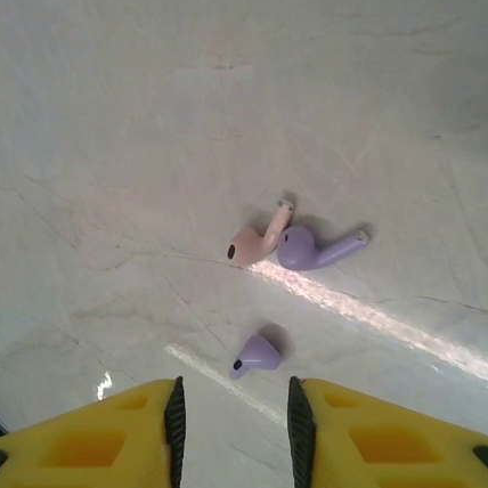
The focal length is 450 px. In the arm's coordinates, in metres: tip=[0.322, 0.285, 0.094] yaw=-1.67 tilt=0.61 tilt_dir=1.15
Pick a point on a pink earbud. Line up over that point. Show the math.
Pink earbud: at (250, 247)
Where the gripper would land: (363, 276)
Gap right in the picture ≈ -0.041 m
Gap up in the picture ≈ 0.007 m
Picture right, in the arm's axes = (cos(yaw), sin(yaw)) = (cos(-1.67), sin(-1.67)) = (-0.099, -0.995)
Picture up, in the arm's axes = (-sin(yaw), cos(yaw)) = (0.995, -0.099)
Move = gap right × picture right + gap up × picture up = -0.041 × (-0.099, -0.995) + 0.007 × (0.995, -0.099) = (0.011, 0.040) m
Goal = tip + move = (0.322, 0.285) + (0.011, 0.040) = (0.333, 0.325) m
Length of the move = √(0.011² + 0.040²) = 0.041 m
Lined up already (within 0.02 m)? 0.041 ≥ 0.02, so no
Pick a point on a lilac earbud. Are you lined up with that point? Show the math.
Lilac earbud: at (298, 254)
Where the gripper would land: (363, 276)
Gap right in the picture ≈ -0.022 m
Gap up in the picture ≈ 0.008 m
Picture right, in the arm's axes = (cos(yaw), sin(yaw)) = (cos(-1.67), sin(-1.67)) = (-0.099, -0.995)
Picture up, in the arm's axes = (-sin(yaw), cos(yaw)) = (0.995, -0.099)
Move = gap right × picture right + gap up × picture up = -0.022 × (-0.099, -0.995) + 0.008 × (0.995, -0.099) = (0.010, 0.021) m
Goal = tip + move = (0.322, 0.285) + (0.010, 0.021) = (0.332, 0.306) m
Length of the move = √(0.010² + 0.021²) = 0.023 m
Lined up (within 0.02 m)? 0.023 ≥ 0.02, so no
